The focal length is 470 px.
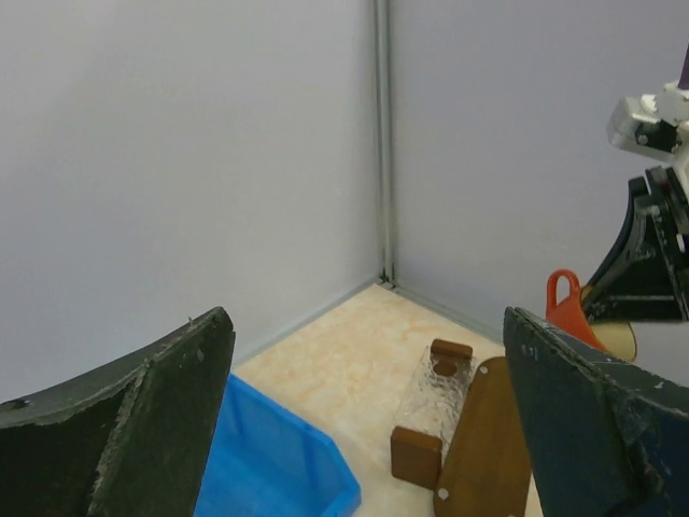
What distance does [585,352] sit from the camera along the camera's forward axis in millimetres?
101

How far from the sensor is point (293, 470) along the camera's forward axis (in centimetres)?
57.9

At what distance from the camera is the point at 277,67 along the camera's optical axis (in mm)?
702

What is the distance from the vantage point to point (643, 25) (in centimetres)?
53.3

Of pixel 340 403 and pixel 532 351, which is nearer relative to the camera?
pixel 532 351

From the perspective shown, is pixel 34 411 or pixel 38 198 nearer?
pixel 34 411

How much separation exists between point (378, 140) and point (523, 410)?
2.632ft

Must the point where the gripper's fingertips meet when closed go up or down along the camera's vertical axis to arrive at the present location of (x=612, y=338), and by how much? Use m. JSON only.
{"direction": "down", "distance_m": 0.043}

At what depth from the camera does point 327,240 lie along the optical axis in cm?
88.9

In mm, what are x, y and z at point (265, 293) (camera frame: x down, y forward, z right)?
(62, 826, -138)

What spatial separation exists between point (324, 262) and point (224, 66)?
0.39 m

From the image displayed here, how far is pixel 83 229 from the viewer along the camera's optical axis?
593 millimetres

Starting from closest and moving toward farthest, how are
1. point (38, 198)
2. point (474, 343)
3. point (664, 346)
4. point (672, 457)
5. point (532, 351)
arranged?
point (672, 457) → point (532, 351) → point (38, 198) → point (664, 346) → point (474, 343)

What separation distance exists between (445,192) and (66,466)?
2.693ft

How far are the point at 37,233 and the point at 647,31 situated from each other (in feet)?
2.50

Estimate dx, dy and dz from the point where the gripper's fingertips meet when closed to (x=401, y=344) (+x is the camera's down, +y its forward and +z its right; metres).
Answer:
(0.129, 0.653, 0.091)

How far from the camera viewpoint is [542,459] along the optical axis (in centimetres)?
11.3

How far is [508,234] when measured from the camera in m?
0.78

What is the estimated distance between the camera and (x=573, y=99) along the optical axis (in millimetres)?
622

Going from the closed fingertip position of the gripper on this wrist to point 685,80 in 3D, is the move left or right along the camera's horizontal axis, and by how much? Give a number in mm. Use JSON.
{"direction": "right", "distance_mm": 193}

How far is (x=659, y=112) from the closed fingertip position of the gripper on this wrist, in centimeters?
24.6

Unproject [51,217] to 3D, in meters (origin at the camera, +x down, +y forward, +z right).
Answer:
(-0.049, 0.564, -0.347)

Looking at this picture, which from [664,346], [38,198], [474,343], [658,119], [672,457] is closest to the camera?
[672,457]

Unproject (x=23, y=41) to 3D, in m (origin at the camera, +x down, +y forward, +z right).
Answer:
(-0.227, 0.498, -0.335)

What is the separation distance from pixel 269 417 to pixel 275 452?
6.5 centimetres

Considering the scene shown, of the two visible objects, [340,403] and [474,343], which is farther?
[474,343]

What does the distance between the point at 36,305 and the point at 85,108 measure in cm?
24.7
